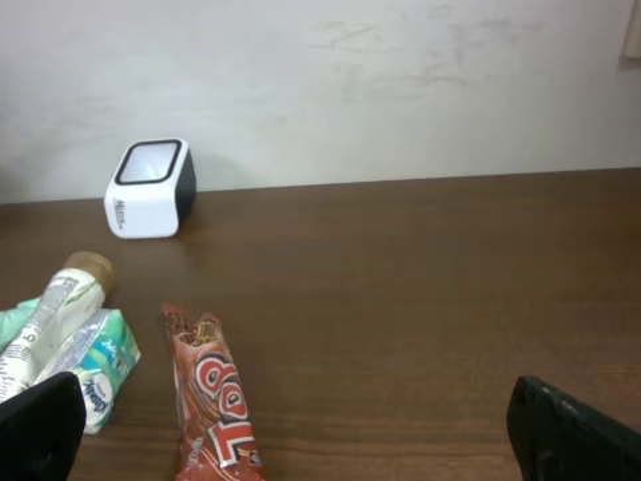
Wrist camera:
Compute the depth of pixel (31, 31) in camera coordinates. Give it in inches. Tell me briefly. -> Along the camera's viewing axis, pixel (31, 31) is 21.2 in out.
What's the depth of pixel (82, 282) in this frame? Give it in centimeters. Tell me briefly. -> In camera coordinates, pixel (82, 282) has a depth of 35.7 cm.
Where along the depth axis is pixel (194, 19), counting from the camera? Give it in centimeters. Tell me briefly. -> The distance from the camera to pixel (194, 19) is 52.8 cm.
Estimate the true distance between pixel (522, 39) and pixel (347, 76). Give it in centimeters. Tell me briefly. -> Measured in 3D, the distance from pixel (522, 39) to pixel (347, 76) is 21.1 cm.
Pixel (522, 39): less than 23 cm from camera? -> no
